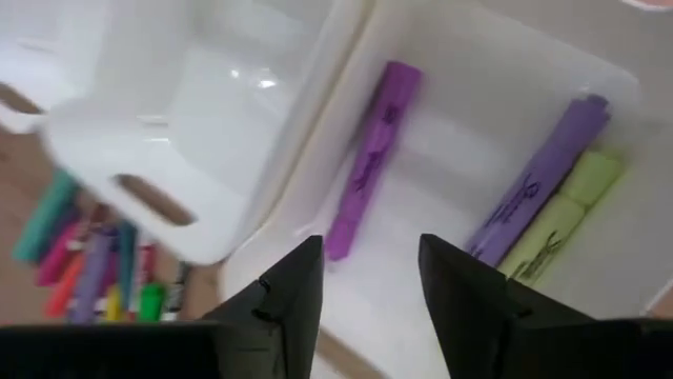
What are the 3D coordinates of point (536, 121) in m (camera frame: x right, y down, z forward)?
(0.099, -0.035, 0.175)

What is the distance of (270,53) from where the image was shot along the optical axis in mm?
220

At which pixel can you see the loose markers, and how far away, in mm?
[90, 267], 292 mm

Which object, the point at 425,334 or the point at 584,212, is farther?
the point at 425,334

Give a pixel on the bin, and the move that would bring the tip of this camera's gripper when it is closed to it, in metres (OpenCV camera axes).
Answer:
[651, 158], offset (0.138, -0.033, 0.054)

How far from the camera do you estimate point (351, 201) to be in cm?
19.9

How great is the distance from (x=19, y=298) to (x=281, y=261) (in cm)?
43.0

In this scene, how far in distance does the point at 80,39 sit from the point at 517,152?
33.4 cm

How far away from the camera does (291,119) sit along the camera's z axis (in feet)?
0.46

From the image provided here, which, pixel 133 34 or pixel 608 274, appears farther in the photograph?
pixel 133 34

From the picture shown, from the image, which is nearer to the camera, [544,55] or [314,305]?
[314,305]

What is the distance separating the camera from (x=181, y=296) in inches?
10.95

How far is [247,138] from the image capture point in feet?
0.77

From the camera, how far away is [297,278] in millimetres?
76

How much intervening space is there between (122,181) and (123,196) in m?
0.01

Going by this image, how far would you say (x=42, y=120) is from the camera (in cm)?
18.8

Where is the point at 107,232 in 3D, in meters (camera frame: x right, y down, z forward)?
(-0.198, 0.036, 0.284)

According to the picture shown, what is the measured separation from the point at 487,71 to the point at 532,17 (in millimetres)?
32

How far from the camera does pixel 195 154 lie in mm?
249
